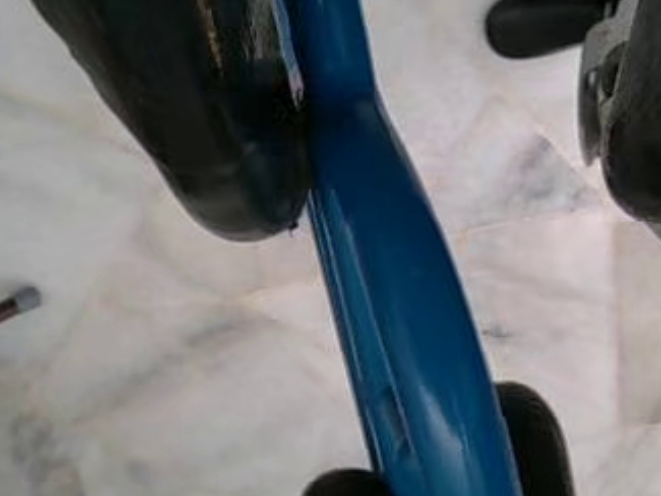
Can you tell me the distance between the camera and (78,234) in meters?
0.901

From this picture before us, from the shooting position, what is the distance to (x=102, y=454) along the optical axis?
103.3cm

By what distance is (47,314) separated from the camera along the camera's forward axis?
94.4cm

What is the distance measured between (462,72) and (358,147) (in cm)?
73.5

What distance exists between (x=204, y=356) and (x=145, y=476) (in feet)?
0.676

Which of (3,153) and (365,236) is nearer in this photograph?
(365,236)

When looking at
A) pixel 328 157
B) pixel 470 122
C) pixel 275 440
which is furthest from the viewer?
pixel 275 440

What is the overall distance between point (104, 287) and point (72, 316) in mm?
55

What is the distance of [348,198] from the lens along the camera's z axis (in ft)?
0.310

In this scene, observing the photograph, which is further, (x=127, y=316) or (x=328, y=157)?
(x=127, y=316)

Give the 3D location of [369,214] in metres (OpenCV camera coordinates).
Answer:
(0.005, -0.004, 0.095)

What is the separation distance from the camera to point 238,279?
3.014 feet

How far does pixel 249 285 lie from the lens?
3.022ft

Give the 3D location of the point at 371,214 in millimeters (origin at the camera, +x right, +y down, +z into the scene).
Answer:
(5, -4, 95)

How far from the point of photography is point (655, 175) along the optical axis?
95mm

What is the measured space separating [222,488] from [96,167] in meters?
0.460

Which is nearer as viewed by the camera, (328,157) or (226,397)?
(328,157)

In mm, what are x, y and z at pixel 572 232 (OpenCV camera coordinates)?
(276, -18, 897)

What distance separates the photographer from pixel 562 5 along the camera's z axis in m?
0.731

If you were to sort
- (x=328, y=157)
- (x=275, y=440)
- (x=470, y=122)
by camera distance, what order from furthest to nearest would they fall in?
(x=275, y=440) → (x=470, y=122) → (x=328, y=157)

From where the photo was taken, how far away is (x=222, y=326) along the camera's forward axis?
3.109 ft

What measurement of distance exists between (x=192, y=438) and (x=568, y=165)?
1.862 feet

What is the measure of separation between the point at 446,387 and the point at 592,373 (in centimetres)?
98.7
